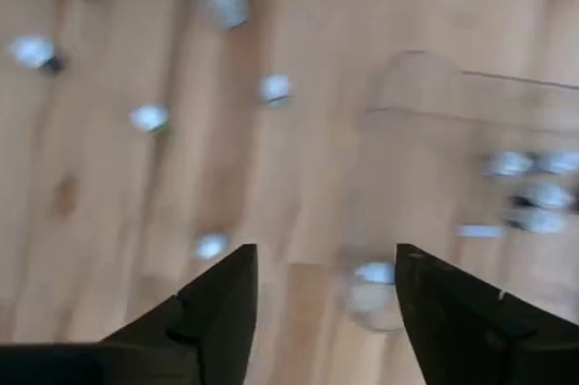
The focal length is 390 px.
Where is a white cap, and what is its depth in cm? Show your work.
Pixel: (32, 49)
Opposite edges: (31, 37), (31, 67)
Span in the image = 67 − 37 = 30 px
True span ≈ 2.2 cm
Distance = focal length × true span ÷ span in the image = 390 × 2.2 ÷ 30 = 28.6 cm
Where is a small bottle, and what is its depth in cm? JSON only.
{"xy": [226, 6], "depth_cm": 29.4}
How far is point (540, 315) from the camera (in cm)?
6.4
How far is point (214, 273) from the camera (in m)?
0.085
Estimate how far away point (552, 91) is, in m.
0.340
